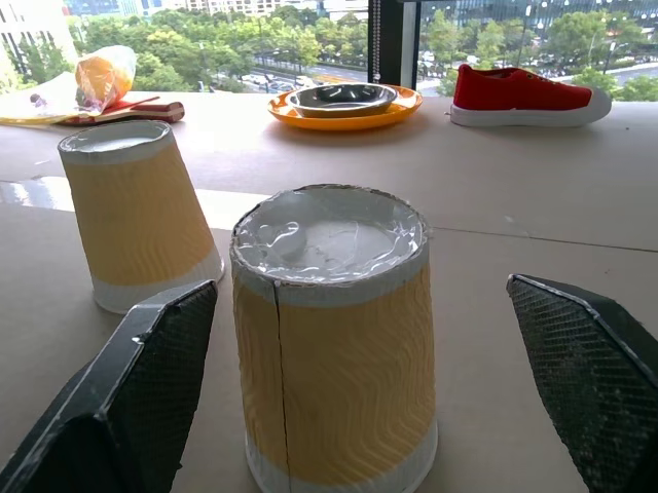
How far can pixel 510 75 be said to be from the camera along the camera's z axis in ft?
1.489

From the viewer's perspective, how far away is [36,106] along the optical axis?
60.4 centimetres

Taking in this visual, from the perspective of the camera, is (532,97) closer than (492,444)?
No

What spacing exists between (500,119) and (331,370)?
0.441 m

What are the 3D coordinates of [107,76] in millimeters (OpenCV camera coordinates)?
(-303, -243, 574)

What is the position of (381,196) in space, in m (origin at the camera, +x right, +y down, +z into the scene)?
(0.019, -0.016, 0.131)

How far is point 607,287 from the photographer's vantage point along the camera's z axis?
8.30 inches

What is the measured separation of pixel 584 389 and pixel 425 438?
70 millimetres

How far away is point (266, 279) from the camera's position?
9.8 centimetres

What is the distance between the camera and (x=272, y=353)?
10.6 centimetres

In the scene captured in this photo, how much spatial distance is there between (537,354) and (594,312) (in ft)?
0.066

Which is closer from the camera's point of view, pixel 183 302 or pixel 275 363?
pixel 183 302

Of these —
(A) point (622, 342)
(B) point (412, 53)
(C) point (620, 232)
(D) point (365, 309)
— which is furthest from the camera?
(B) point (412, 53)

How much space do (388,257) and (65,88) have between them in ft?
2.352

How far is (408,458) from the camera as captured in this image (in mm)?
125

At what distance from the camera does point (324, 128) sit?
0.470m

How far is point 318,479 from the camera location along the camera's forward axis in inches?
4.64

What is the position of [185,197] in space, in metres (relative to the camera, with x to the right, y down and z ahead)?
(-0.073, -0.027, 0.219)

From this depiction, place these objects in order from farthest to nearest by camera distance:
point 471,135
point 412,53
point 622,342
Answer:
point 412,53, point 471,135, point 622,342

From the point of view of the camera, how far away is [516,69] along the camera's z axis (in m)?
0.460

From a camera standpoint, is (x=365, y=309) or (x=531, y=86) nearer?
(x=365, y=309)

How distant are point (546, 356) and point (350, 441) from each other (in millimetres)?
56

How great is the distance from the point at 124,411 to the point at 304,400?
5.5cm
